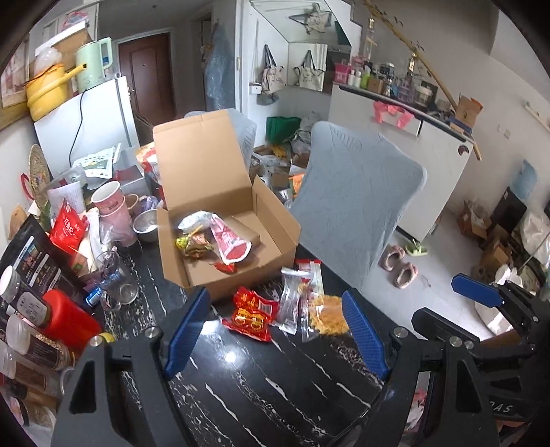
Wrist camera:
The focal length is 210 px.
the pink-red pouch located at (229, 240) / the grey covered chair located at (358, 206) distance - 46.1 centimetres
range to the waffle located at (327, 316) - 37.1 centimetres
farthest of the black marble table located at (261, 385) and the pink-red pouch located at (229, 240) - the pink-red pouch
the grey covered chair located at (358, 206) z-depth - 68.7 centimetres
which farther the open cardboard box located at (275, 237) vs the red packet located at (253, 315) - the open cardboard box
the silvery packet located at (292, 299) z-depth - 37.8 centimetres
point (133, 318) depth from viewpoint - 36.1 centimetres
